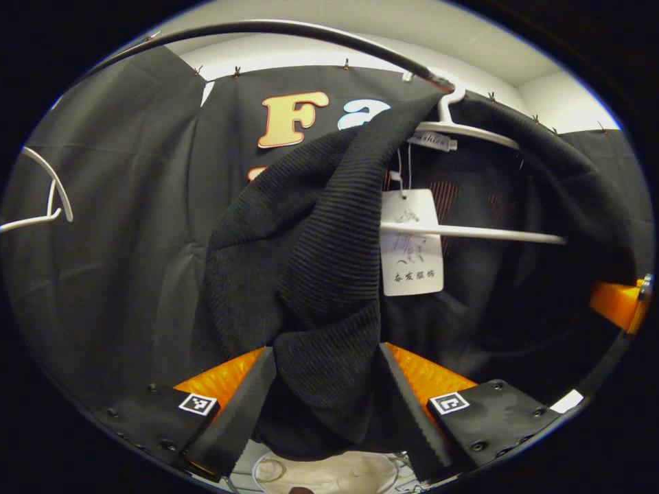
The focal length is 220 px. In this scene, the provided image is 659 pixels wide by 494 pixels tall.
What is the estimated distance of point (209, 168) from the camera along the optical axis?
27.61 inches

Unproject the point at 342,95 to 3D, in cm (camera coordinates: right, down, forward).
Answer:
(5.5, -69.0, 68.1)

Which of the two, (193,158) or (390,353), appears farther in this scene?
(193,158)

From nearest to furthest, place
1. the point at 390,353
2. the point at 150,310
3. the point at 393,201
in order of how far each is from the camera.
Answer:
the point at 390,353
the point at 393,201
the point at 150,310

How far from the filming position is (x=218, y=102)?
662 millimetres

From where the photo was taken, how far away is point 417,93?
68.2 cm

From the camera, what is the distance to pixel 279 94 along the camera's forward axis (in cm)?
66.4

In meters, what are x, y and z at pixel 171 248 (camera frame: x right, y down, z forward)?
(-0.586, 0.004, 0.660)

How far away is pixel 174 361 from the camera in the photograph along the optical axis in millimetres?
585

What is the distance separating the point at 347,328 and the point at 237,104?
3.177ft

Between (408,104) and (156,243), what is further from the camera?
(156,243)

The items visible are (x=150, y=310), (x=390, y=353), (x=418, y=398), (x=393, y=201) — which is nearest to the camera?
(x=418, y=398)

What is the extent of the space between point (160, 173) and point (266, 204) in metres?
0.785

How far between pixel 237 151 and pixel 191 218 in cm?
33.7

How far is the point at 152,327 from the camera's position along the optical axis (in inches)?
21.89

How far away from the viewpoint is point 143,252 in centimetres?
55.5

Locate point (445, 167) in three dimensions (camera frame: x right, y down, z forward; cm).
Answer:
(9.9, -7.7, 15.7)

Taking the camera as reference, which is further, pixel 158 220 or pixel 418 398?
pixel 158 220

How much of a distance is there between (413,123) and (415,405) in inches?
7.45

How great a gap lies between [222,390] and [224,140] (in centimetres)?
90.7

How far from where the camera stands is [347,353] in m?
0.118

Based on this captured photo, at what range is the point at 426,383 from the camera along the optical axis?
8.1 cm

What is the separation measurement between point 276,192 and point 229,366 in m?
0.143
